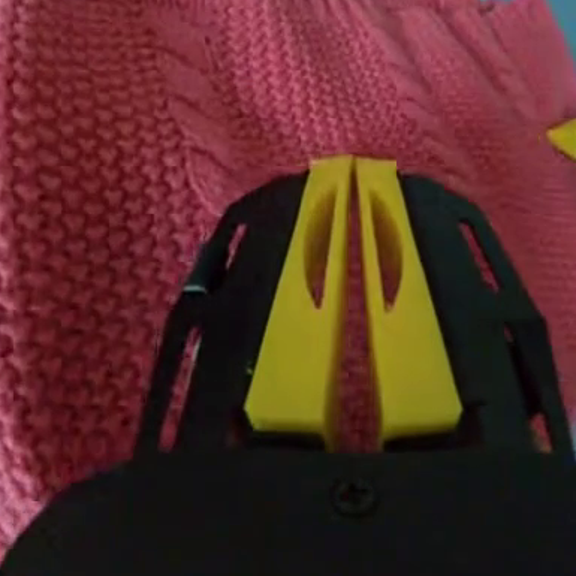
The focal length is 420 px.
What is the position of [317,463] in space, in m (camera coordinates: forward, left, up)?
(0.059, -0.004, -0.025)

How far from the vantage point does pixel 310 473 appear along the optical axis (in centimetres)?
5.8

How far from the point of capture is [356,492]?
0.057 metres

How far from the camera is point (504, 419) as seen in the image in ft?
0.212

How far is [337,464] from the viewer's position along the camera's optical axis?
59 mm

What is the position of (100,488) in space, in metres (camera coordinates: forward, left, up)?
(0.060, 0.029, -0.032)

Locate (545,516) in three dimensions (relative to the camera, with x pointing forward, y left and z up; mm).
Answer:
(48, -33, -34)

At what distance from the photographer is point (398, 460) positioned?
0.058 meters

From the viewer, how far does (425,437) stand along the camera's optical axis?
0.069 m

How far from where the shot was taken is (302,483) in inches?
2.26

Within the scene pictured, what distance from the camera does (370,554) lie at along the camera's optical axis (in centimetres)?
5.0

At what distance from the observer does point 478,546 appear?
48 mm
